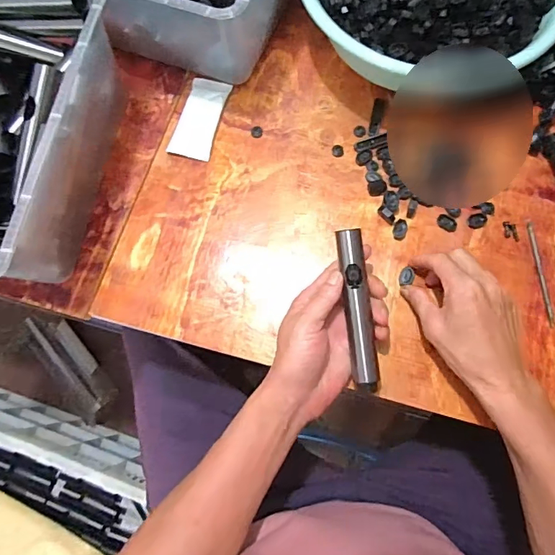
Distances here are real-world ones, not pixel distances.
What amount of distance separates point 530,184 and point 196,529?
472mm

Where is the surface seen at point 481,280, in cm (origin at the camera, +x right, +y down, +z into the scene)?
(18.6, 0.0, 40.4)

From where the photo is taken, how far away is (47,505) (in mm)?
969

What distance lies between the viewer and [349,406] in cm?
107.5

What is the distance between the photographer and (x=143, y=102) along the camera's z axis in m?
0.546

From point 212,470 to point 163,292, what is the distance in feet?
0.596

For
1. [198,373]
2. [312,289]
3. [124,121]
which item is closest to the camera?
[312,289]

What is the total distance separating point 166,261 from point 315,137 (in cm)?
22.3

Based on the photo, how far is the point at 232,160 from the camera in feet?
1.706

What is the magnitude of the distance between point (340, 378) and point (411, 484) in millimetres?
205

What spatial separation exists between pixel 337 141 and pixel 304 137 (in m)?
0.040

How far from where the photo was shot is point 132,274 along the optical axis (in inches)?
19.79

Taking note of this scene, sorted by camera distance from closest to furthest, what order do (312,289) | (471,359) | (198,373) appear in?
(471,359) < (312,289) < (198,373)

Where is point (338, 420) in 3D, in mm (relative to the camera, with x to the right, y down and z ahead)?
(141, 310, 1069)

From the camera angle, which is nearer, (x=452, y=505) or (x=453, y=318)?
(x=453, y=318)

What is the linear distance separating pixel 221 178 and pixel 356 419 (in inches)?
29.22

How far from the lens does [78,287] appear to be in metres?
0.507

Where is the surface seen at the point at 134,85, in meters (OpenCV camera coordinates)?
(-0.181, -0.246, 0.551)

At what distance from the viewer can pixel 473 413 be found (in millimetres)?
446

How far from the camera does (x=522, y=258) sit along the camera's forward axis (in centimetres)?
46.9

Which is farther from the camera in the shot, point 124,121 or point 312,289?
point 124,121

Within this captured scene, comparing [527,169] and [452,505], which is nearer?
[527,169]

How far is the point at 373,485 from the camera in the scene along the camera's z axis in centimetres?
54.6
